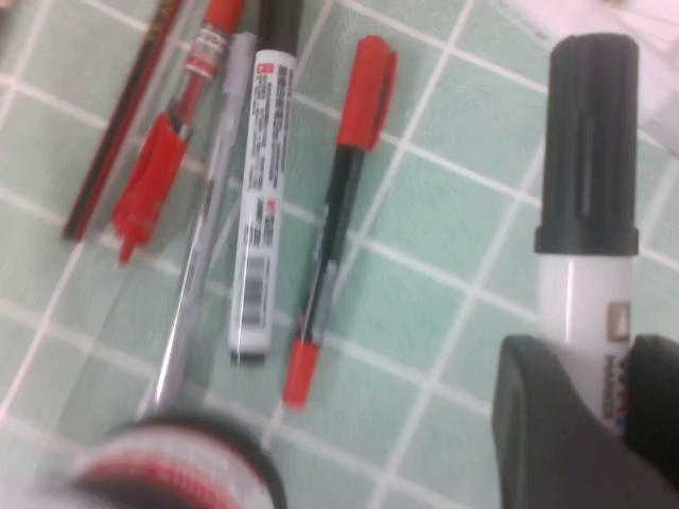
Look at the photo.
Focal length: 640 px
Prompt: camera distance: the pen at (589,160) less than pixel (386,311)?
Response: Yes.

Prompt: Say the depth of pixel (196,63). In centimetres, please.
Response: 24.3 cm.

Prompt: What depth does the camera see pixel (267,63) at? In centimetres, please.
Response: 23.7 cm.

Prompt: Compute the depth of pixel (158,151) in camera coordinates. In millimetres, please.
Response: 239 mm.

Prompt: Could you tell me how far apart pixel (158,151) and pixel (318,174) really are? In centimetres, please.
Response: 6.1 cm.

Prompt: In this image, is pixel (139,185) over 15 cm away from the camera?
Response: Yes.

